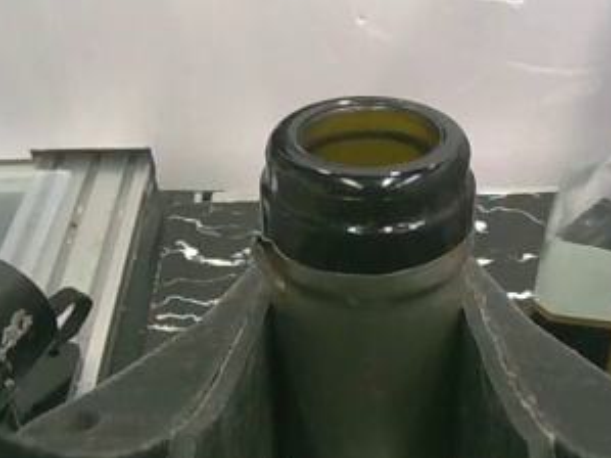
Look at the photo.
Query: Where along the depth axis is the dark green wine bottle at (364, 348), counting from the camera?
Result: Roughly 11.2 cm.
Query: How far is the dark green wine bottle at (364, 348) to the spot at pixel (29, 352)?
Result: 28.8 cm
Query: What distance separates the spot at pixel (99, 82) from the camera?
Result: Somewhere near 62.5 cm.
